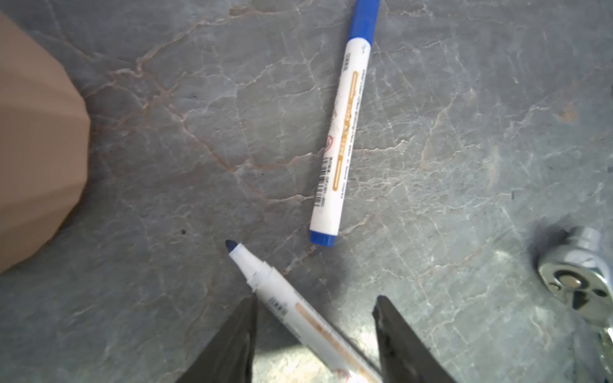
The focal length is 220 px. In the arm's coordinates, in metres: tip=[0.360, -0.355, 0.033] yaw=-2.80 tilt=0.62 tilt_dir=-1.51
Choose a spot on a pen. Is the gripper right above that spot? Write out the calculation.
Pen: pixel (286, 304)
Spot straight below the gripper: (305, 305)
Gap right in the image ≈ -0.009 m
Gap up in the image ≈ 0.002 m
Image right, in the arm's axes = (cos(yaw), sin(yaw)) = (cos(-2.80), sin(-2.80)) = (-0.942, -0.335)
Image up, in the arm's axes = (-sin(yaw), cos(yaw)) = (0.335, -0.942)
Move = gap right × image right + gap up × image up = -0.009 × (-0.942, -0.335) + 0.002 × (0.335, -0.942) = (0.009, 0.001) m
Target = tip + move = (0.360, -0.355) + (0.009, 0.001) = (0.369, -0.354) m
Length of the move = √(0.009² + 0.001²) = 0.009 m
Lined up (within 0.02 m)? 0.009 < 0.02, so yes
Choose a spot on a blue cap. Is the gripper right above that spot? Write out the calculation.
Blue cap: pixel (365, 20)
Spot straight below the gripper: (305, 305)
Gap right in the image ≈ 0.032 m
Gap up in the image ≈ 0.138 m
Image right, in the arm's axes = (cos(yaw), sin(yaw)) = (cos(-2.80), sin(-2.80)) = (-0.942, -0.335)
Image up, in the arm's axes = (-sin(yaw), cos(yaw)) = (0.335, -0.942)
Move = gap right × image right + gap up × image up = 0.032 × (-0.942, -0.335) + 0.138 × (0.335, -0.942) = (0.016, -0.141) m
Target = tip + move = (0.360, -0.355) + (0.016, -0.141) = (0.376, -0.496) m
Length of the move = √(0.016² + (-0.141)²) = 0.142 m
Lined up (within 0.02 m)? 0.142 ≥ 0.02, so no
